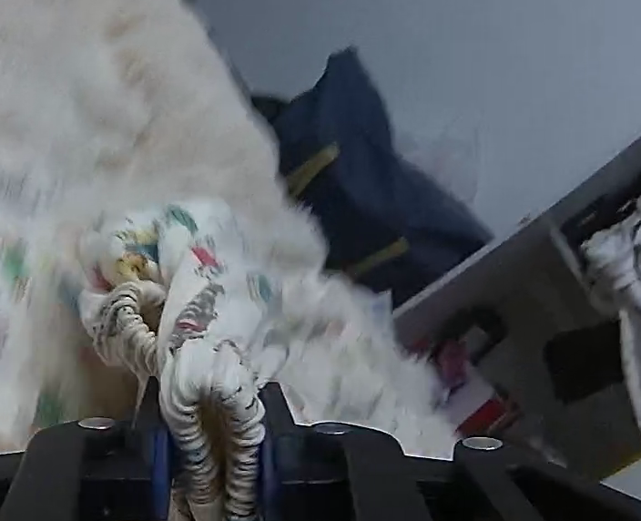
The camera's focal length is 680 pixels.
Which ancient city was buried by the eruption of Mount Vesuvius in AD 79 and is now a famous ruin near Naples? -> The city was Pompeii.
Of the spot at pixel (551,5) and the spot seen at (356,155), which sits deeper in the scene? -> The spot at pixel (551,5)
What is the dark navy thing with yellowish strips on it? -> It looks like a piece of dark navy fabric, perhaps a bag or garment, with yellowish strips across it.
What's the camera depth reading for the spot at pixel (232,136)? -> 0.50m
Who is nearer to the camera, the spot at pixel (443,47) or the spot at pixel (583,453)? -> The spot at pixel (583,453)
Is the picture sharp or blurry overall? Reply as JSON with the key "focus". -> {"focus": "blurry"}
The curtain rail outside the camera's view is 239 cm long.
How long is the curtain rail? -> 239 cm
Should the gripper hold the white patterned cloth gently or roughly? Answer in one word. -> Gently
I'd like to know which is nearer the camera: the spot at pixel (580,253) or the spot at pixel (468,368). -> The spot at pixel (580,253)
